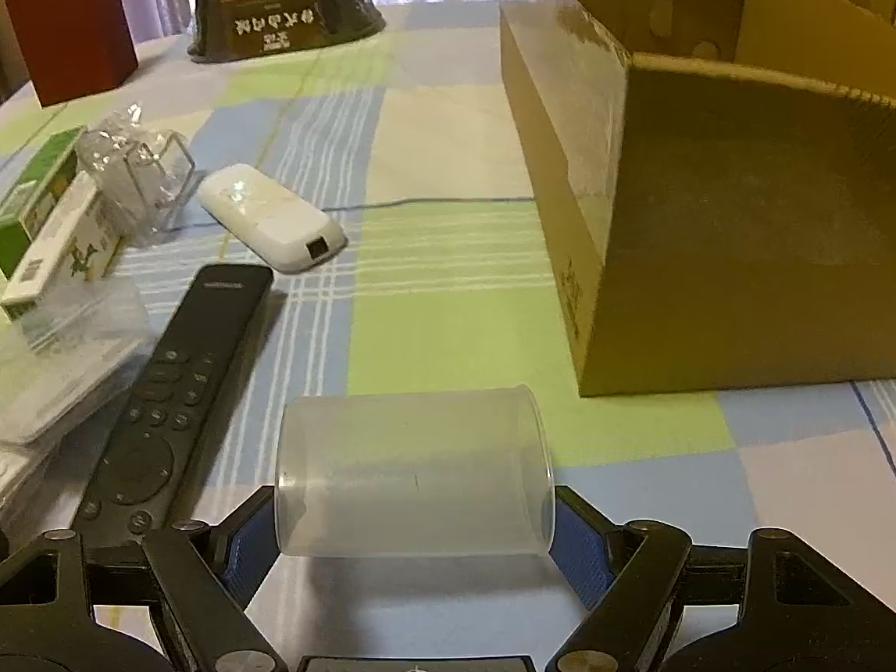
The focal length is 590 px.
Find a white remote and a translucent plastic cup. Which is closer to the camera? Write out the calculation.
White remote: pixel (280, 226), depth ≈ 28.2 cm
Translucent plastic cup: pixel (449, 473), depth ≈ 13.0 cm
Comparison: 13.0 < 28.2
Answer: translucent plastic cup
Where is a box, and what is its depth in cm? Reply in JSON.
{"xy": [24, 209], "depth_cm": 25.6}
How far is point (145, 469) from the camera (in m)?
0.19
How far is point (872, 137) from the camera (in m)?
0.12
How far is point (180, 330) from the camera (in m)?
0.23
